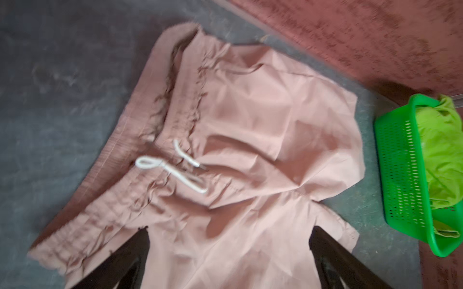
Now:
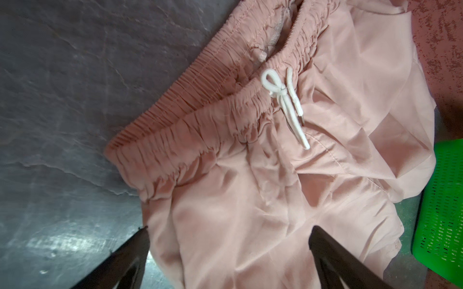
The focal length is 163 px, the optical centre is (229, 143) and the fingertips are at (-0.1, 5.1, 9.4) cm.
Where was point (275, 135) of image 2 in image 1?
[167, 193]
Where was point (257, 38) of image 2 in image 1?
[144, 126]
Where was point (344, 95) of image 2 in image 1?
[235, 136]
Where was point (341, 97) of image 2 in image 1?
[233, 139]
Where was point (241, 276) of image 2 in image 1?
out of view
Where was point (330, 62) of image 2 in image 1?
[213, 119]
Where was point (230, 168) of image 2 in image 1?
[139, 227]
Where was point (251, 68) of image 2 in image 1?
[144, 149]
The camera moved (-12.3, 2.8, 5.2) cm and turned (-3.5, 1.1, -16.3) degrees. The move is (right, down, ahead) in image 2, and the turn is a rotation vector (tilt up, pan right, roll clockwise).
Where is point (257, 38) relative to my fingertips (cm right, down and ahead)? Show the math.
Same point in image 1: (144, 126)
Lens distortion: small
Corrected for the turn = (144, 126) rotated by (3.5, -1.1, 16.3) degrees = (149, 92)
Shift in x = 149 - 257 = -108 px
Pixels from centre = 149 - 229 = -80 px
Depth = (focal length · move right - pixels from centre · move ahead) / shift = (163 · (-12.3) - (-80) · 5.2) / (-108) = (-2004.9 - (-416)) / (-108) = -1588.9 / (-108) = 14.7 cm
Right of the camera ≈ 2.5 cm
Down from the camera ≈ -8.9 cm
Offset = (right, down, depth) - fingertips = (2.5, -8.9, 14.7) - (-0.1, 5.1, 9.4) = (2.6, -14.0, 5.3) cm
Between the fingers? no
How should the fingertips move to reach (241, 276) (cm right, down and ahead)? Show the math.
Same point in image 1: out of view, so can't triangulate
Depth by eye ≈ 15.5 cm
Right of the camera ≈ 1.2 cm
Down from the camera ≈ 11.9 cm
Offset = (right, down, depth) - fingertips = (1.2, 11.9, 15.5) - (-0.1, 5.1, 9.4) = (1.3, 6.8, 6.1) cm
Between the fingers? no
